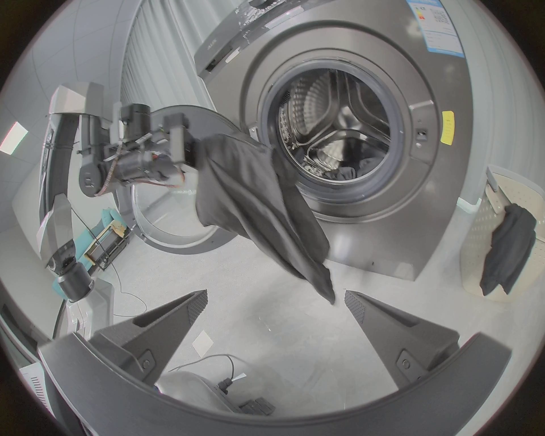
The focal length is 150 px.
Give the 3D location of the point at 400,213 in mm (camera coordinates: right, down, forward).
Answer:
(287, -11, 267)

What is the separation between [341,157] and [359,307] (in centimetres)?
63.1

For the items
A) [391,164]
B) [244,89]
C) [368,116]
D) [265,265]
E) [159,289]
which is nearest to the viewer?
[391,164]

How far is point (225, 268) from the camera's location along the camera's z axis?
0.739m

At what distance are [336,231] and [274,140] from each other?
1.065ft

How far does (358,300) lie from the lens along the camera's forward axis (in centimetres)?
7.6

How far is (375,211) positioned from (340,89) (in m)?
0.424

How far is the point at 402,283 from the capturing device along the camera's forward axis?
37.3cm

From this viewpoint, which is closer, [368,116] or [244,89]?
[244,89]

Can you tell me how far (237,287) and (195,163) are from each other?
0.599 m

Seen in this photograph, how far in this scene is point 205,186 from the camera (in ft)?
0.589

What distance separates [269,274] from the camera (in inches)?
24.43

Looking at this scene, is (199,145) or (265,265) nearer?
(199,145)

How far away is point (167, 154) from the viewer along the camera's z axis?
0.164m

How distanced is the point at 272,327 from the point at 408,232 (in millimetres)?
506

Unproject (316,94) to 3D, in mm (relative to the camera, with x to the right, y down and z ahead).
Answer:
(166, -467, 444)

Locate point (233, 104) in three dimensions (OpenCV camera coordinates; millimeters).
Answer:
(-108, -310, 335)

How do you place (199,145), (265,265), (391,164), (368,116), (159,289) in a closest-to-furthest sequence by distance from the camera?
(199,145) < (391,164) < (368,116) < (265,265) < (159,289)

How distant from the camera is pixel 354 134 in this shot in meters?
0.451

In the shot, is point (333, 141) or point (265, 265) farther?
point (265, 265)

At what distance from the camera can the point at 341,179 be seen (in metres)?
0.461

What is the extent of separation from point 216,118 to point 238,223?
29.5 cm

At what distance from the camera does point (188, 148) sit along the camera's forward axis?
0.160m
